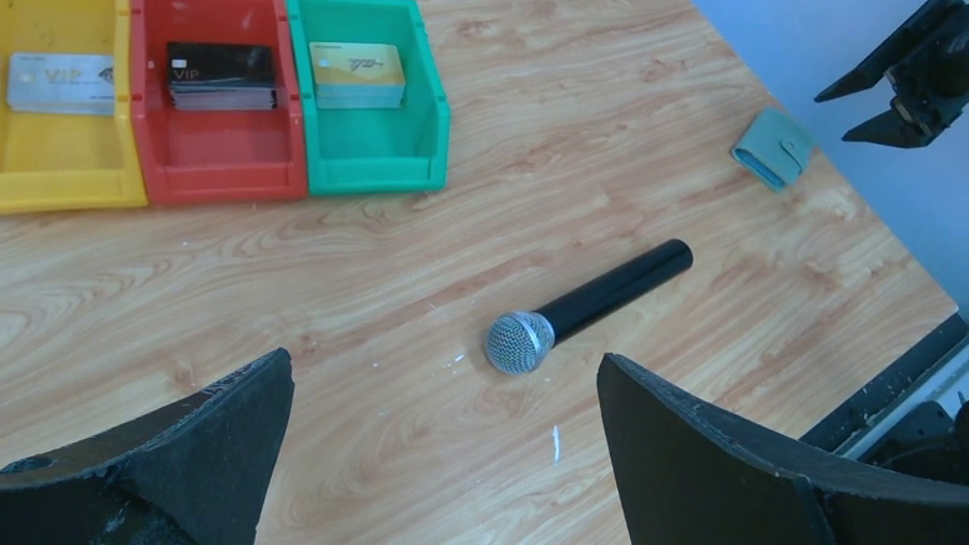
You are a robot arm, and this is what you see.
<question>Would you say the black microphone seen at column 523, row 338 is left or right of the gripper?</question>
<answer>right</answer>
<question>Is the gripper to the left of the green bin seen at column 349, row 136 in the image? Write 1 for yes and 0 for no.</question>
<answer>0</answer>
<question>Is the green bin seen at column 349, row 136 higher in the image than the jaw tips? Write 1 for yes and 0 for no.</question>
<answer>1</answer>
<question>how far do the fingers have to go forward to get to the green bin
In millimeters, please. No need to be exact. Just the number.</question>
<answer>365</answer>
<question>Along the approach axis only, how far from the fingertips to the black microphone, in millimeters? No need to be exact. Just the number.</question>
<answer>160</answer>
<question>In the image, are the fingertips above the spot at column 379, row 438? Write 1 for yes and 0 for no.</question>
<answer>1</answer>
